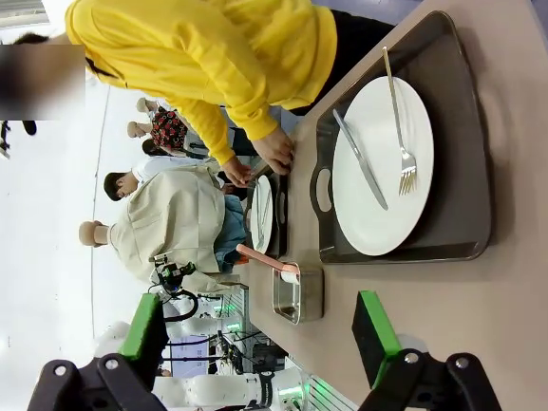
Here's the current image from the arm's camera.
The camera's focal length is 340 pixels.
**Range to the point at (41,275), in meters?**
3.844 meters.

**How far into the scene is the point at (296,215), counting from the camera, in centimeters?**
85.0 centimeters.

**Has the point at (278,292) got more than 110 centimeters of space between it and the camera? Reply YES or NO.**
NO.

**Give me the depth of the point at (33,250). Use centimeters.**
386.2 centimeters.

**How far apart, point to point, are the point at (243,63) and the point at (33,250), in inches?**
181.7 inches.

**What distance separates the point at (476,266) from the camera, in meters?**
0.321 meters.

